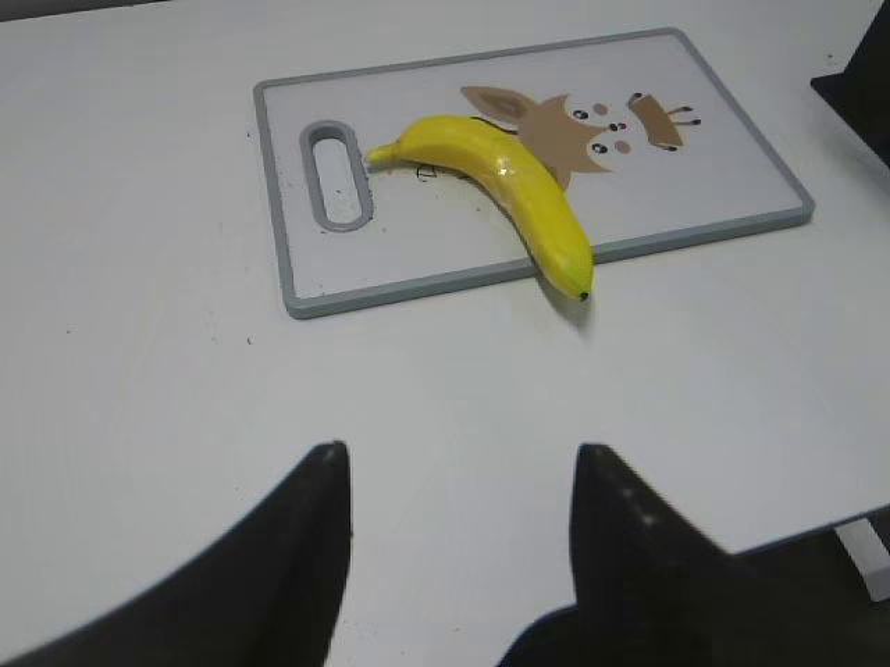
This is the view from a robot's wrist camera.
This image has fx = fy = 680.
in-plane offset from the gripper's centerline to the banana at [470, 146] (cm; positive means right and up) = [+1.2, +1.2]
